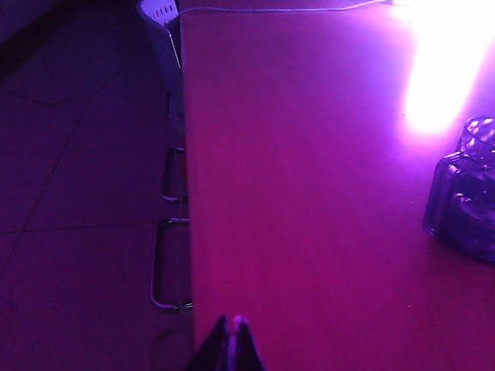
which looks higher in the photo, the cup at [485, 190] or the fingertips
The cup at [485, 190] is higher in the photo.
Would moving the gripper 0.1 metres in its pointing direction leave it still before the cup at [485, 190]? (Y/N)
Y
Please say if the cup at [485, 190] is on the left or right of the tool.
Looks like right.
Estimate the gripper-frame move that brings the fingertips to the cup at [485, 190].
Go 0.166 metres to the right, 0.068 metres down and 0.181 metres forward.
